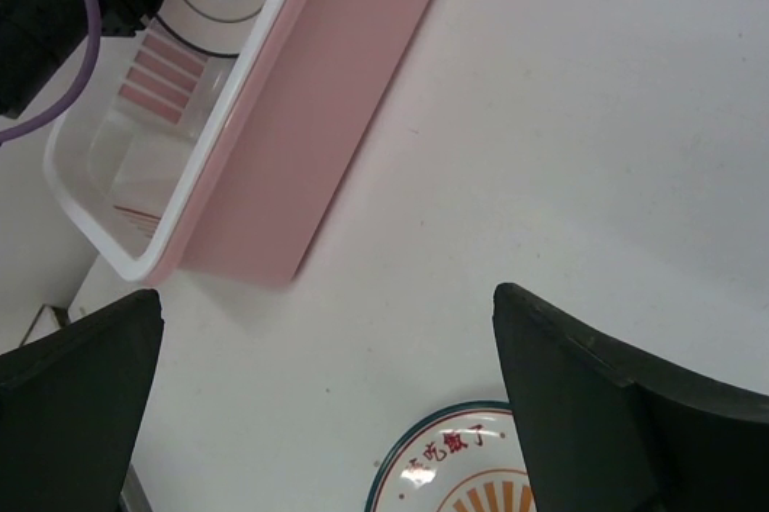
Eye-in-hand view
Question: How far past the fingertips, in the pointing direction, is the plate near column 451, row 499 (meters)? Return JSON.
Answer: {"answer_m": 0.013}

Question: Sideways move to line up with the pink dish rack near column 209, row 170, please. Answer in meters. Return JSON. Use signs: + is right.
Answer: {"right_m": -0.085}

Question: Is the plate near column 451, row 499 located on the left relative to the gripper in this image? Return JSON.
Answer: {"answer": false}

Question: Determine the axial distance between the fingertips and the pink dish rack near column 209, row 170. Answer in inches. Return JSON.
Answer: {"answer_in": 7.5}

